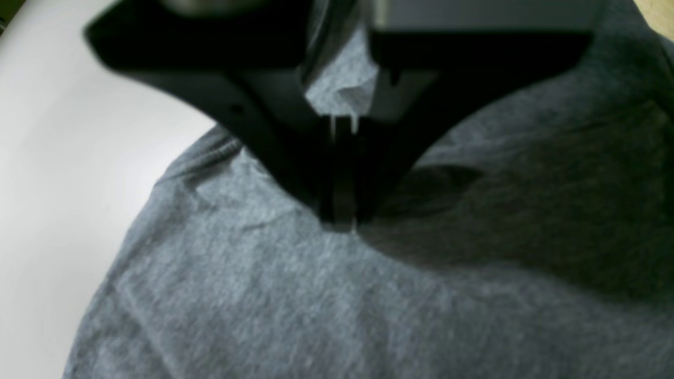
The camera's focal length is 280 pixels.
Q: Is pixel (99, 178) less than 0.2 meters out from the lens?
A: Nope
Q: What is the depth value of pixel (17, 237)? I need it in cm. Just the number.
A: 27.1
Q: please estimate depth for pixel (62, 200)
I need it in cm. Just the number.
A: 26.3
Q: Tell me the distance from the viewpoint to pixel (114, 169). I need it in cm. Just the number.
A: 25.2
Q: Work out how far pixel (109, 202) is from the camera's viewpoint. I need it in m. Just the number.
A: 0.238
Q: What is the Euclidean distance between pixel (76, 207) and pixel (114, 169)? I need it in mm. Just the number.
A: 48
